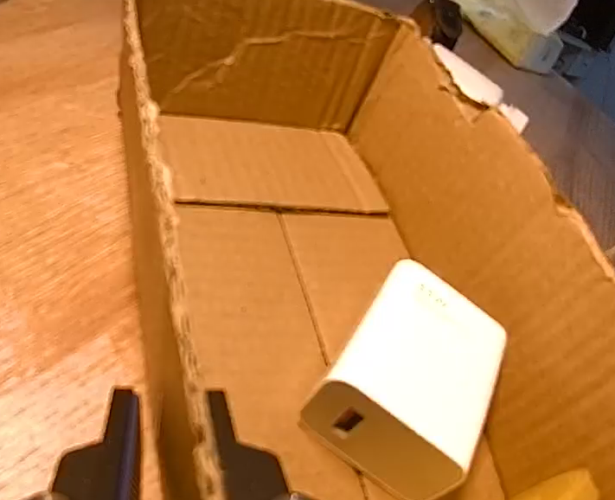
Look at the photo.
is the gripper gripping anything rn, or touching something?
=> Nothing gripped; jaws straddle the box's left wall
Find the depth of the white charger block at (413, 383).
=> 0.133m
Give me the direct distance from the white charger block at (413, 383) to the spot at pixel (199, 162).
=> 0.118m
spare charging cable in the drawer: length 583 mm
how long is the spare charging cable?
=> The spare charging cable is 583 mm long.
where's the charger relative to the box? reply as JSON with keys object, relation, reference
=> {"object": "white charger", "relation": "in", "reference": "cardboard box"}
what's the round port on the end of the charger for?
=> The port is rectangular, not round
